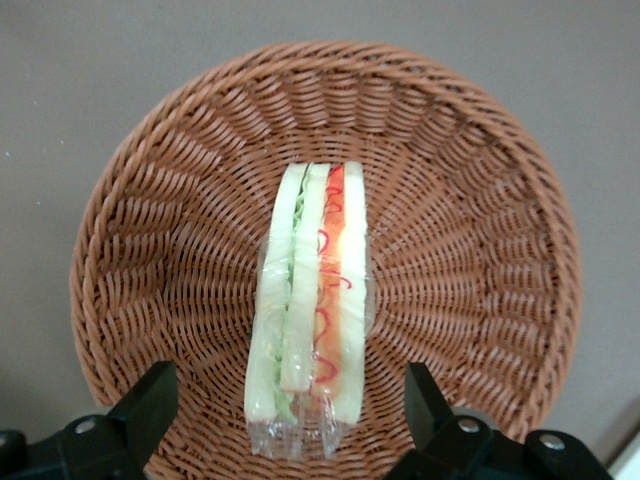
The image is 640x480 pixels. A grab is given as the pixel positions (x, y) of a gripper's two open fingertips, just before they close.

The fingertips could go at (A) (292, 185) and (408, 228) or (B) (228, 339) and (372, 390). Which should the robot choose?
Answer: B

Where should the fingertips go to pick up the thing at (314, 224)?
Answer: [[214, 346], [405, 350]]

